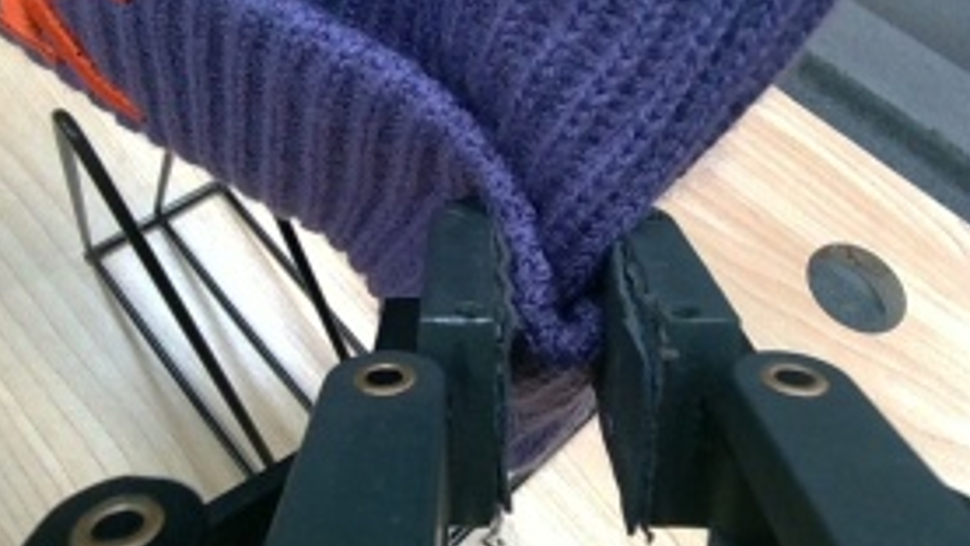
Is the width of the small dark round disc greater than 0.02 m? Return a boolean. True
What horizontal direction, left or right, takes the rack at (180, 278) to the small dark round disc in this picture? Right
